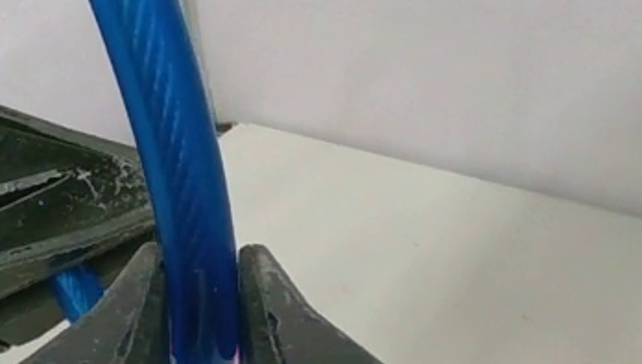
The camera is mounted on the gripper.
Question: How much is the distance from the point at (312,37) to the point at (74,363), in meters?
Answer: It's about 0.843 meters.

Question: Report the depth value at the point at (449,54). Measure in meters.
Answer: 0.825 meters.

Question: Check: the point at (74,363) nearer than 0.2 meters to camera? (yes/no)
Answer: Yes.

